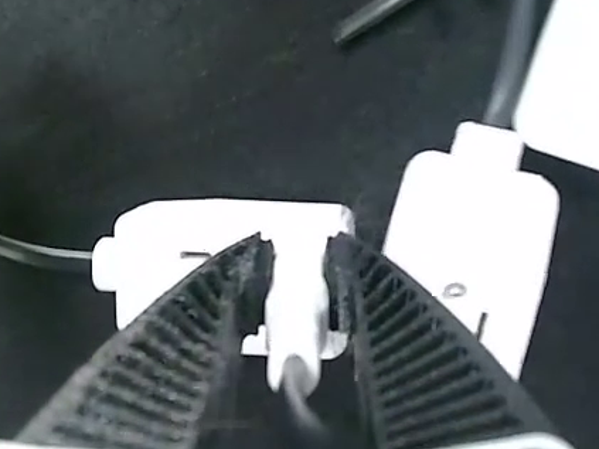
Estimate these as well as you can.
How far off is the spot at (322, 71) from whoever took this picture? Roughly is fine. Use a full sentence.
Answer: From the lens, the spot at (322, 71) is about 14 centimeters away.
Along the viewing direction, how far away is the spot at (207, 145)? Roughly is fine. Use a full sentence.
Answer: Seen from the camera, the spot at (207, 145) lies at a depth of 15 centimeters.
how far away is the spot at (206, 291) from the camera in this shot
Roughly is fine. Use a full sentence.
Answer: The estimated depth of the spot at (206, 291) from the camera is 11 centimeters.
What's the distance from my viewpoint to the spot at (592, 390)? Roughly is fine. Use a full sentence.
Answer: The spot at (592, 390) is at a depth of 13 centimeters.
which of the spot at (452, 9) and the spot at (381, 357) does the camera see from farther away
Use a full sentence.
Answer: Depth comparison of the spot at (452, 9) and the spot at (381, 357): the farther is the spot at (452, 9).
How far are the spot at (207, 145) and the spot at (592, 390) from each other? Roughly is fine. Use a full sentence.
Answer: distance from the spot at (207, 145) to the spot at (592, 390) is roughly 10 centimeters
